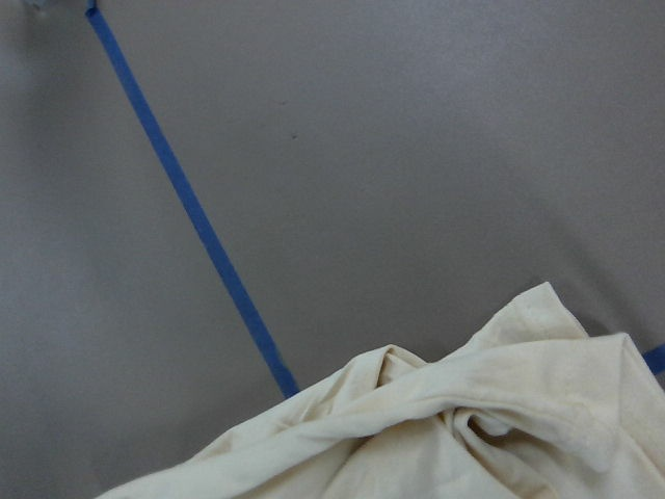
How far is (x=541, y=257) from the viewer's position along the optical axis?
0.223 meters

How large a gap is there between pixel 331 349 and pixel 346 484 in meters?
0.064

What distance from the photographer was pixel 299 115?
0.268 meters

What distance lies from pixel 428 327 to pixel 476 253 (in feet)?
0.142

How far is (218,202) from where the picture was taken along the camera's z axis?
0.279 metres

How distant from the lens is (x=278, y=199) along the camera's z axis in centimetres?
26.7

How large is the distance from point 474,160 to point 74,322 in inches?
10.17

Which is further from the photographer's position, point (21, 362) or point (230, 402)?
point (21, 362)

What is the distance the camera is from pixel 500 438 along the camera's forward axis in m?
0.216

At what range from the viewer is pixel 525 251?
0.226 m

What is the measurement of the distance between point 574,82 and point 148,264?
250mm

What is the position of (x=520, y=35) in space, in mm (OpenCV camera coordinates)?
(91, -104, 234)

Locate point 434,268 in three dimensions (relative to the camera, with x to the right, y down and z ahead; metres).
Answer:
(0.050, 0.010, 0.238)

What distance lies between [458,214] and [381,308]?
0.061 m

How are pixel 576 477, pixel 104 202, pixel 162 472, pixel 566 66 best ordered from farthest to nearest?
pixel 104 202 → pixel 162 472 → pixel 566 66 → pixel 576 477

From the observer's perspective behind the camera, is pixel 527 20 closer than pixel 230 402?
Yes

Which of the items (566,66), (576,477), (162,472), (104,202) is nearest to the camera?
(576,477)

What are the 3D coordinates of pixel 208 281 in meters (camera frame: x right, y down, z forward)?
(-0.072, 0.019, 0.277)

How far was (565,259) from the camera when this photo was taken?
220 millimetres

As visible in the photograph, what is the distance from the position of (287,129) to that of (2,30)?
0.784 ft

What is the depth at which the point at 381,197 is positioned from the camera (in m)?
0.250

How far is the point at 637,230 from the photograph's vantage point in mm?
211

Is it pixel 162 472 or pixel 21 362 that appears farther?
pixel 21 362
